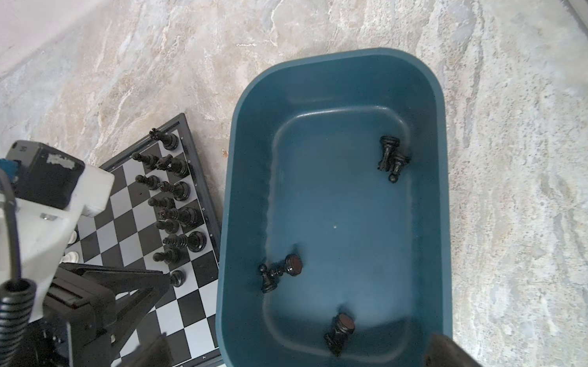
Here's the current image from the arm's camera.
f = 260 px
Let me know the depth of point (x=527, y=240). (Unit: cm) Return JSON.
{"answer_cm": 20.7}
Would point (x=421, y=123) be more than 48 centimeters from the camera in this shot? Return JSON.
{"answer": false}
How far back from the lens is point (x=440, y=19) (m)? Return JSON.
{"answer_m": 0.265}
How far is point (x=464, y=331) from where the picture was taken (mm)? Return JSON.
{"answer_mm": 206}
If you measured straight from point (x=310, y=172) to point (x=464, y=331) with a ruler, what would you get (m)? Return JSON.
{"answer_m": 0.184}
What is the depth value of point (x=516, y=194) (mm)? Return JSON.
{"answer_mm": 216}
